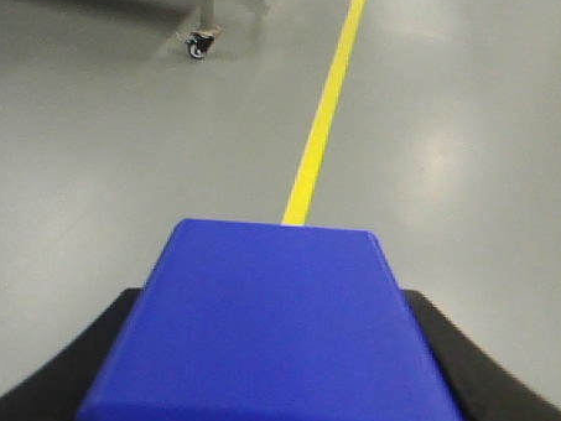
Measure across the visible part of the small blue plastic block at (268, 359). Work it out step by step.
Physical size: about 4.6 cm
Edges: (108, 359), (432, 359)
Size in pixels = 432 - 108 = 324 px
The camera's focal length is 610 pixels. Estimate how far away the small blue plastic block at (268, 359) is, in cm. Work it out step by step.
Distance = focal length * physical size / size in pixels = 610 * 4.6 / 324 = 8.7 cm
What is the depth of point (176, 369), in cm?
8.3
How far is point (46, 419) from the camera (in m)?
0.08
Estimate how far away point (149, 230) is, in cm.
151.5
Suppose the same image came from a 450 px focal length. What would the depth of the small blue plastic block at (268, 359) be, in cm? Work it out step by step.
Distance = focal length * physical size / size in pixels = 450 * 4.6 / 324 = 6.4 cm
